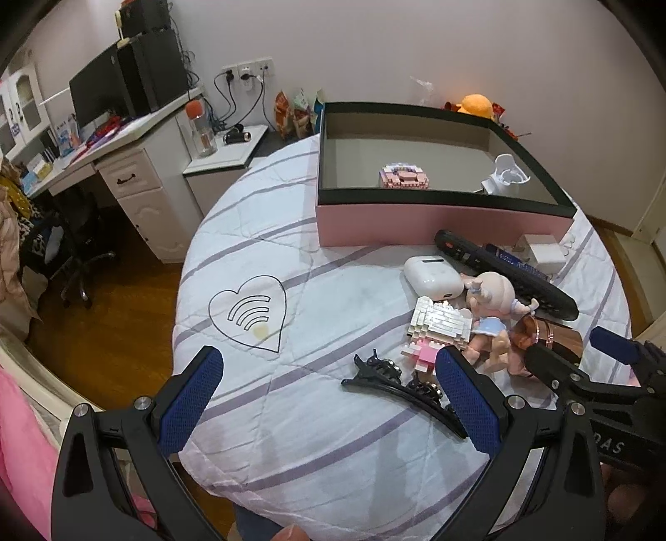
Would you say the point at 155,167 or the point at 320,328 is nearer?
the point at 320,328

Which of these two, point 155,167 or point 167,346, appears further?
point 167,346

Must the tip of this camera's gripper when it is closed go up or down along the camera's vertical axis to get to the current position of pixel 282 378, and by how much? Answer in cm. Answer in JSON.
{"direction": "down", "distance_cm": 3.4}

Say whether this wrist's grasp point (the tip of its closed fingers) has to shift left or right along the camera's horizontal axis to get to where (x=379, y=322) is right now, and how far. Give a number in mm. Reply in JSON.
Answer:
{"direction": "right", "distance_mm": 38}

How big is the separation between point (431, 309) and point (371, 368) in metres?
0.06

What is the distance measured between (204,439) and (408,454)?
0.13 metres

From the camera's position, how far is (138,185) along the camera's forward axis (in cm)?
75.7

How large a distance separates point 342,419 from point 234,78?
1.31 metres

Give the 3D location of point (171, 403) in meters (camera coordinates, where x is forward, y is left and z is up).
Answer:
(0.064, 0.050, -0.042)

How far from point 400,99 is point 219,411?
1.25 m

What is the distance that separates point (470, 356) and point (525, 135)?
57.92 inches

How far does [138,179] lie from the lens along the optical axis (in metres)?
0.73

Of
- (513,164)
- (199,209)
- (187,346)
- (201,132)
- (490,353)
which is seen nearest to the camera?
(490,353)

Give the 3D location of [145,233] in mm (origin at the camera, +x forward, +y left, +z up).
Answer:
(975, 849, 191)

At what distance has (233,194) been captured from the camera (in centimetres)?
28.2

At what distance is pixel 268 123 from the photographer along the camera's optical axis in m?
1.08

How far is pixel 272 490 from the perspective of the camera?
0.11 m

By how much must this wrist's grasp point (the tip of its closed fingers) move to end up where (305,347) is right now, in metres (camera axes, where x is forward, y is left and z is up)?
(0.039, 0.015, -0.015)

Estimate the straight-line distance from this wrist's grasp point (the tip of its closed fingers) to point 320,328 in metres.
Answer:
0.05

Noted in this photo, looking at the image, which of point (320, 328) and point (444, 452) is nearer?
point (444, 452)

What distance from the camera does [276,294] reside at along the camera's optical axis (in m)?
0.20

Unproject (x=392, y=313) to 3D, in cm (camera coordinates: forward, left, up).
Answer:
(18.2, -4.8, -2.9)

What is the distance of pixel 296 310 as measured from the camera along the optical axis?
0.19m

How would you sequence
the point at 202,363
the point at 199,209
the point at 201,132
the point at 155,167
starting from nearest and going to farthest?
the point at 202,363, the point at 155,167, the point at 201,132, the point at 199,209

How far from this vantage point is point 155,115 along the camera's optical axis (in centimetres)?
65.1

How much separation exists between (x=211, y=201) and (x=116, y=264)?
88.6 centimetres

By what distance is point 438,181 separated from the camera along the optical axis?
0.28 m
